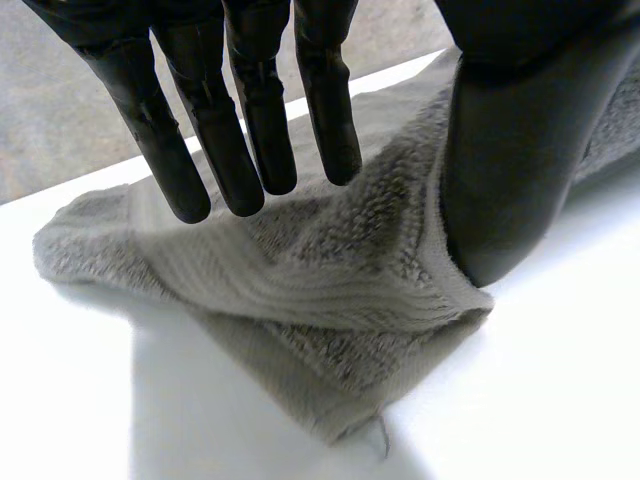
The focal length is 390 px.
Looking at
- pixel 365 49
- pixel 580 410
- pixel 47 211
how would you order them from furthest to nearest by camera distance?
pixel 365 49
pixel 47 211
pixel 580 410

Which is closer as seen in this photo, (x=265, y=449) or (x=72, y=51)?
(x=265, y=449)

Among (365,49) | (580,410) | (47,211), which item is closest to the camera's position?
(580,410)

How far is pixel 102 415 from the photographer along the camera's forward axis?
9.84 inches

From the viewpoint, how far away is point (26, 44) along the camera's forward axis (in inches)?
19.28

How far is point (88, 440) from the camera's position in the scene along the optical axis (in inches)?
9.43

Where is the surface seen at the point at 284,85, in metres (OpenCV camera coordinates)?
(-0.059, -0.256, 0.634)

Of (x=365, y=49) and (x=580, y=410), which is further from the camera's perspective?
(x=365, y=49)

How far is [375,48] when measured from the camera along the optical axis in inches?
26.53

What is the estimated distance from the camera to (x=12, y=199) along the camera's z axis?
1.773ft

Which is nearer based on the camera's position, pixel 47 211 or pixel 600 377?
pixel 600 377

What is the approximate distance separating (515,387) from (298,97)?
553mm

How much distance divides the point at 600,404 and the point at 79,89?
25.45 inches

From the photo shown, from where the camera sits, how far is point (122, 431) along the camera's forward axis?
241 mm

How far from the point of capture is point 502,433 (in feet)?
0.698

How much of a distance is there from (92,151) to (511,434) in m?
0.601

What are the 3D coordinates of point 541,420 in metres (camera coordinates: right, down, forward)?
(0.122, 0.098, 0.215)

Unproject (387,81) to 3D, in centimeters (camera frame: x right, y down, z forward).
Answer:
(10.7, -26.0, 62.7)

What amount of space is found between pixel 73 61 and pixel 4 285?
31.8cm

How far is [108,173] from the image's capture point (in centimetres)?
54.7

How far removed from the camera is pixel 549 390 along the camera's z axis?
22.4 centimetres

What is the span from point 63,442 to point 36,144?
45.0 centimetres

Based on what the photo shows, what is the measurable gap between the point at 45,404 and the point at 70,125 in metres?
0.420
